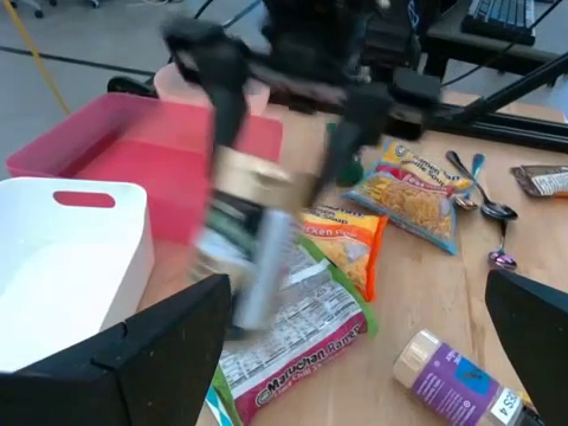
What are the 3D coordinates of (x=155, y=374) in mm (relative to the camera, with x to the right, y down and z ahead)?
(-23, 29, 71)

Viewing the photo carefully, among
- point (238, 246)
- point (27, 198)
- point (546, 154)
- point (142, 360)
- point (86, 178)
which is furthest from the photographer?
point (546, 154)

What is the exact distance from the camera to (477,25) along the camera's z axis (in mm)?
795

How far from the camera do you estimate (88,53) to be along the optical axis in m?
2.881

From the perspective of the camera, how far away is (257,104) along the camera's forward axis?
1.829 ft

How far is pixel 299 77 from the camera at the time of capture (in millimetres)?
251

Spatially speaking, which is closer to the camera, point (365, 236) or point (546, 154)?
point (365, 236)

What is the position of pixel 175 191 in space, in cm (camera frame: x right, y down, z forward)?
(-13.2, -2.7, 48.9)

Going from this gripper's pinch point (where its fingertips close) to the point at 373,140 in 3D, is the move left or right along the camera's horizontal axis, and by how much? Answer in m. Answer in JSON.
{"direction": "right", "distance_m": 0.039}

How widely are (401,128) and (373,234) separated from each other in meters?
0.165

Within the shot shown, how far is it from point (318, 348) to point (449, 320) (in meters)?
0.140

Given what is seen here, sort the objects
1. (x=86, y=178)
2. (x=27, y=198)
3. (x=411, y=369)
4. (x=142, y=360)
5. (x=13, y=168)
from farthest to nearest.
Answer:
(x=86, y=178) > (x=13, y=168) > (x=27, y=198) > (x=411, y=369) > (x=142, y=360)

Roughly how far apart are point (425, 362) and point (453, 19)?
86.0 cm

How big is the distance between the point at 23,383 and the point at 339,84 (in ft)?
0.773

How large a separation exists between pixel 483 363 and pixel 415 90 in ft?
0.814

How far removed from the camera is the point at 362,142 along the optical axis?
0.796 ft

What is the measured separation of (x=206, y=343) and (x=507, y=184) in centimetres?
54.8

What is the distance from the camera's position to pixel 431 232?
1.377ft

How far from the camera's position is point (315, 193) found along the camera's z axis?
23.0cm

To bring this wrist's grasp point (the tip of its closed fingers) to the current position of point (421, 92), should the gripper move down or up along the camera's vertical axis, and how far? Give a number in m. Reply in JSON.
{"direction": "up", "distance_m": 0.092}

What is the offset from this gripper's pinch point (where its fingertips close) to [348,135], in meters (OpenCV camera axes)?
(0.019, -0.068, 0.126)

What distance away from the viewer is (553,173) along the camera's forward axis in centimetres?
50.8

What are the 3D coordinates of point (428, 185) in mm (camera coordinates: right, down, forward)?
(169, -32, 432)

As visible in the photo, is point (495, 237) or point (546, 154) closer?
point (495, 237)

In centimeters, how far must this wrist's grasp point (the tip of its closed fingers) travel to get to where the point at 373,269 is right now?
27.7

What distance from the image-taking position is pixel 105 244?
405 mm

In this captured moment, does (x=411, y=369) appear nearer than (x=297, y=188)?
No
